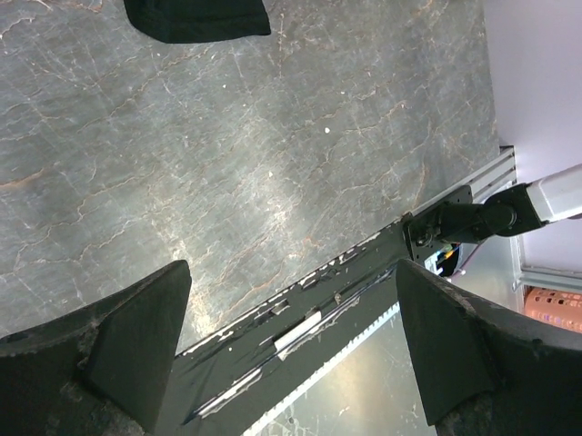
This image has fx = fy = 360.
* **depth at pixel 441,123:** 22.8 inches.
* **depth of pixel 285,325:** 15.5 inches.
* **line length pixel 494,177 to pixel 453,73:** 9.3 inches.
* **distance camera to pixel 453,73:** 23.4 inches.
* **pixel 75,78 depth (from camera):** 10.3 inches.
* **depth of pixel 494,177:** 27.8 inches.
